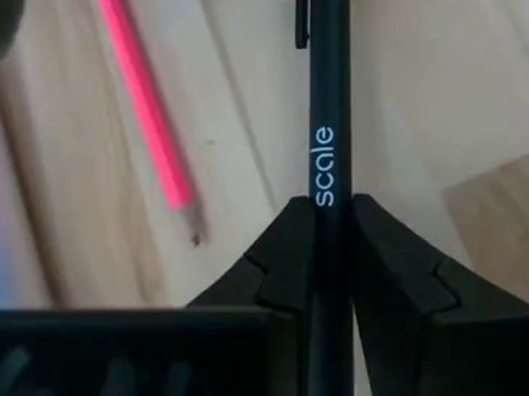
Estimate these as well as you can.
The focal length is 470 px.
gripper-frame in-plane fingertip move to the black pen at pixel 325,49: left 0.2cm, up 3.8cm
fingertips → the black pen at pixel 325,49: 4.0cm
